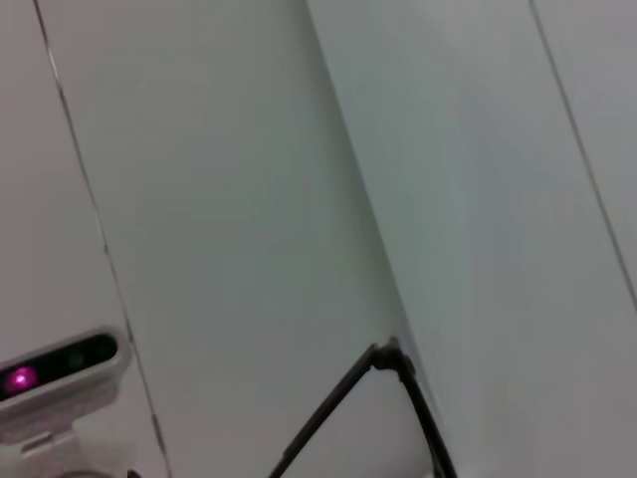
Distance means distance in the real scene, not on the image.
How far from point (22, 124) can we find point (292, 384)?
44.0 cm

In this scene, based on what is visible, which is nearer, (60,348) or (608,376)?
(60,348)

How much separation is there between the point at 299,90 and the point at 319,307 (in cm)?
28.2

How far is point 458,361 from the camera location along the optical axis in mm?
736

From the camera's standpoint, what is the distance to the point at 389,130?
0.719 metres

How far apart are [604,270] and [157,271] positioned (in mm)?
485

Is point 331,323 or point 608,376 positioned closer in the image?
point 608,376

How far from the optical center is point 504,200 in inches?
24.86

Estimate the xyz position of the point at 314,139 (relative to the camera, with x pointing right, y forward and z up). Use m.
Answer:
(-0.014, 0.782, 0.131)

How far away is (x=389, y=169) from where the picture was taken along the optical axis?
72.7 cm

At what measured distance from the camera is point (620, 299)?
0.561 metres

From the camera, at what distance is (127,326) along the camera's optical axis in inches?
27.93

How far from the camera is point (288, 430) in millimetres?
782

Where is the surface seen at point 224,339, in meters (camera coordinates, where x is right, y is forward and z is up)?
(-0.126, 0.753, -0.123)

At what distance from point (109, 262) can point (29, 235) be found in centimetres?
8.8

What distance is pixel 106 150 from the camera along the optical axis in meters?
0.695

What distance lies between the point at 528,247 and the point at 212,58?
1.398 ft

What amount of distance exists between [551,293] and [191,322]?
415 mm

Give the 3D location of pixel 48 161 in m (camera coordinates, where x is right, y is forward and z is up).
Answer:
(-0.306, 0.672, 0.087)

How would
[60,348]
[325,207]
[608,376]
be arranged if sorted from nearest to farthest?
[60,348]
[608,376]
[325,207]

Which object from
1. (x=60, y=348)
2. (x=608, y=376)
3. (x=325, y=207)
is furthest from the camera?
(x=325, y=207)

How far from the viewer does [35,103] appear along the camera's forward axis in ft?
2.182
